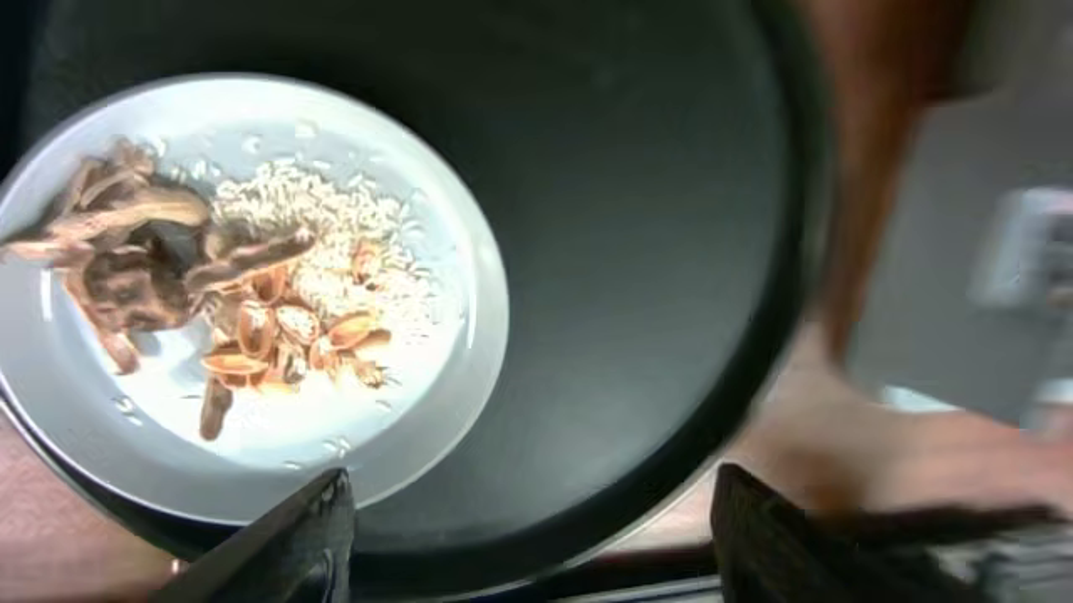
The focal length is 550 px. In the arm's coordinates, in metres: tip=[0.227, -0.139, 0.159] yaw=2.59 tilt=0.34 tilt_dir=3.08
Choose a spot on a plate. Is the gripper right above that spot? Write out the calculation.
Plate: at (270, 469)
Spot straight below the gripper: (428, 273)
Error right in the image ≈ -0.076 m
Error up in the image ≈ -0.089 m
Image right, in the arm's axes = (cos(yaw), sin(yaw)) = (cos(2.59), sin(2.59)) = (-0.852, 0.524)
Image up, in the arm's axes = (-sin(yaw), cos(yaw)) = (-0.524, -0.852)
Move = error right × image right + error up × image up = -0.076 × (-0.852, 0.524) + (-0.089) × (-0.524, -0.852) = (0.111, 0.036) m
Goal = tip + move = (0.227, -0.139) + (0.111, 0.036) = (0.338, -0.103) m
Distance to move = √(0.111² + 0.036²) = 0.117 m
Lined up (within 0.02 m)? 0.117 ≥ 0.02, so no
